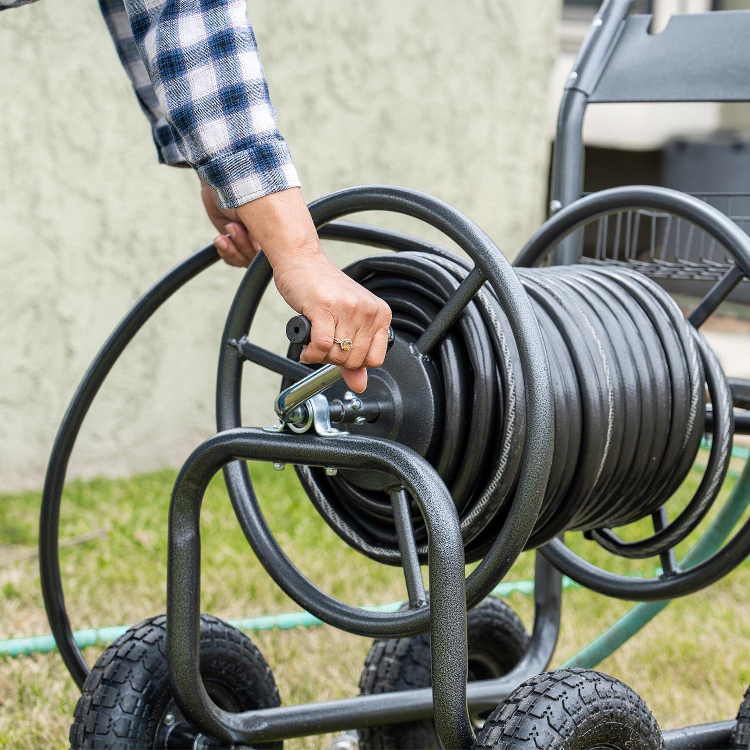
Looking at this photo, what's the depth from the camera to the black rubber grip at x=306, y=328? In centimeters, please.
About 148.7 cm from the camera.
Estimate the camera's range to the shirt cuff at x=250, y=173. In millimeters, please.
Roughly 1501 mm.
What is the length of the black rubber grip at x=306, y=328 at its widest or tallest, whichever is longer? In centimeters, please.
10.5 cm end to end.
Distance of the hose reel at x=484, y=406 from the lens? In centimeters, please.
Close to 166.0 cm.
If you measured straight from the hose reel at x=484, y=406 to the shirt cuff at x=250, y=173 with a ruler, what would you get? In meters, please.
Approximately 0.372 m.
